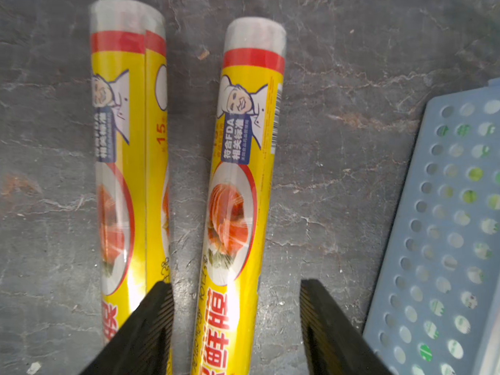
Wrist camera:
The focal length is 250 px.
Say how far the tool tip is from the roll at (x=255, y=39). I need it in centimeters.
12.3 centimeters.
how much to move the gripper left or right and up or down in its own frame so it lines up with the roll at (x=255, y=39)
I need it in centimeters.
1.4 centimeters right, 8.1 centimeters up.
